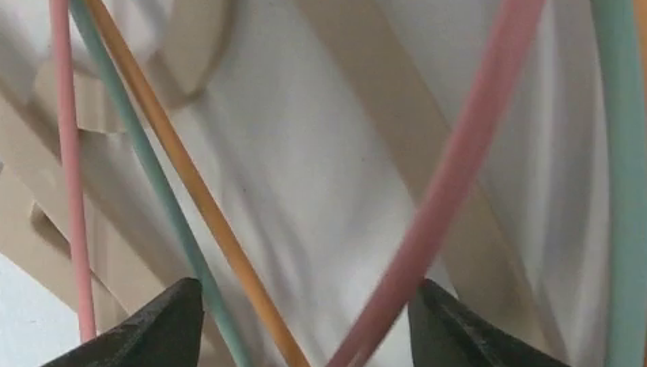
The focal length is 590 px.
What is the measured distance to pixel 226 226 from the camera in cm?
16.0

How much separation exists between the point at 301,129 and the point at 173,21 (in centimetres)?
4.5

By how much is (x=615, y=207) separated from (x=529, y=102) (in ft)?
0.10

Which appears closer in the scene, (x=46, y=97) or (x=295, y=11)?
(x=295, y=11)

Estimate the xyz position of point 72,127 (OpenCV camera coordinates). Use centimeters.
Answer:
(-7.1, -1.6, 16.6)

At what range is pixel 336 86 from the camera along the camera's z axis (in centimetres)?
14.9

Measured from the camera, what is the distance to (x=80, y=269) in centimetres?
17.2

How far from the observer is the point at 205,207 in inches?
6.26

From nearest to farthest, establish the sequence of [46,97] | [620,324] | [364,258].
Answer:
[620,324] < [364,258] < [46,97]

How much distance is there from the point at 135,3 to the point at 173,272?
0.08m

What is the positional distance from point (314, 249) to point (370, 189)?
0.02 metres

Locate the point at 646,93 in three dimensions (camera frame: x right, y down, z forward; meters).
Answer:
(0.066, -0.019, 0.123)

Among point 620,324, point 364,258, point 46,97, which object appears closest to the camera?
point 620,324

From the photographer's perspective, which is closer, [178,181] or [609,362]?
[609,362]

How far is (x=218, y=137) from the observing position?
0.531 ft

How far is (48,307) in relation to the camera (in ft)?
0.63

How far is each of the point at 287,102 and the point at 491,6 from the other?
0.178 ft

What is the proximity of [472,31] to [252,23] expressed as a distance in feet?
0.18

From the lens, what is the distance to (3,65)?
7.16 inches

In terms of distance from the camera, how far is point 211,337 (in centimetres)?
16.6

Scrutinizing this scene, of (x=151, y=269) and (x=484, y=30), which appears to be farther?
(x=151, y=269)

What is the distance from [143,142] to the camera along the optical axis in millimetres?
160

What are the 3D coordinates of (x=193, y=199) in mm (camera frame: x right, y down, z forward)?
(-36, 4, 160)
